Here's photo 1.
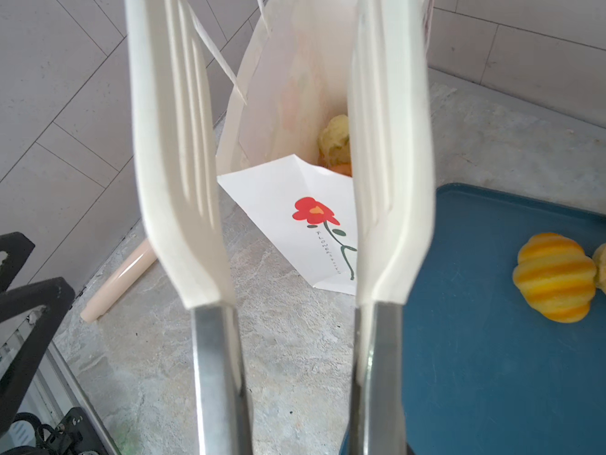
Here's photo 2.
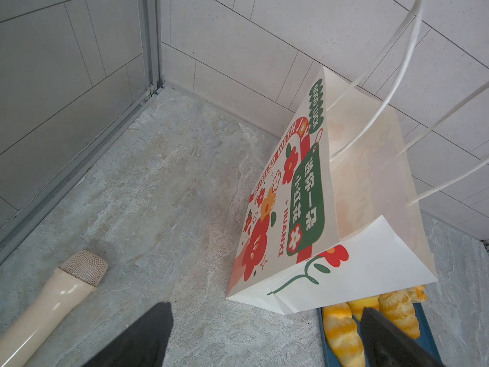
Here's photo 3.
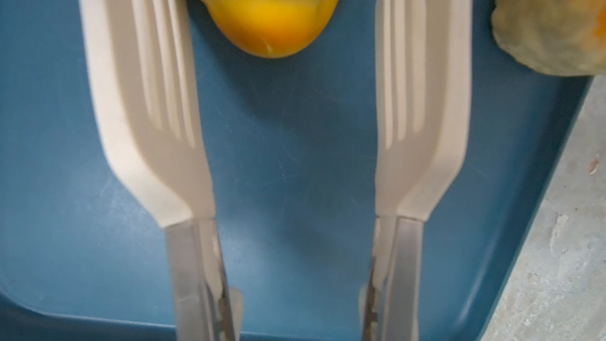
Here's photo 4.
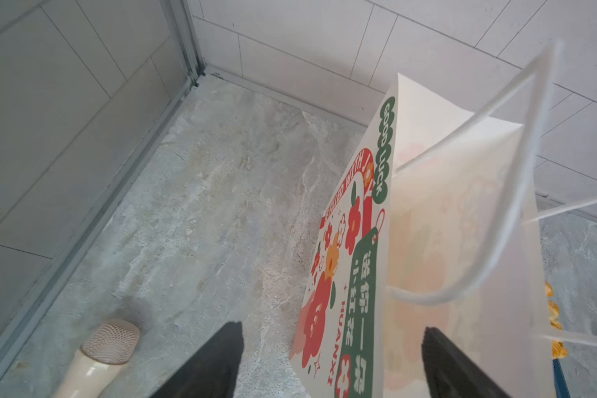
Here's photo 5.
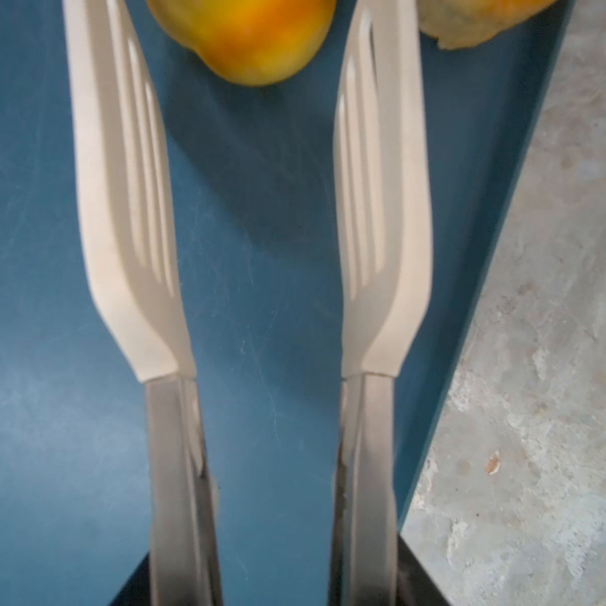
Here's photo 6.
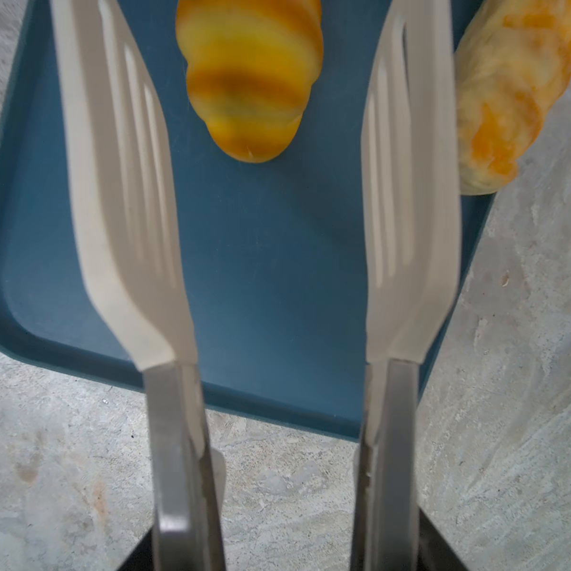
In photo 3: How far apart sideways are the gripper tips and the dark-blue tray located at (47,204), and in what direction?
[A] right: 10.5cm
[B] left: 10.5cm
B
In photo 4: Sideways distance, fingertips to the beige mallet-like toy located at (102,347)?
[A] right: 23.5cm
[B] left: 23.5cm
B
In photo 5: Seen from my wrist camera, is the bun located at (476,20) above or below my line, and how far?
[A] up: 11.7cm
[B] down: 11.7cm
A
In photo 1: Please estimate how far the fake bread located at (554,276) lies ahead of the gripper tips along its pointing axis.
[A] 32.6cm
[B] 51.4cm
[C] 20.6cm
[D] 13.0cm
C
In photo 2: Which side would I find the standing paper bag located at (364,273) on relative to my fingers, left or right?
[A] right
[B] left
A
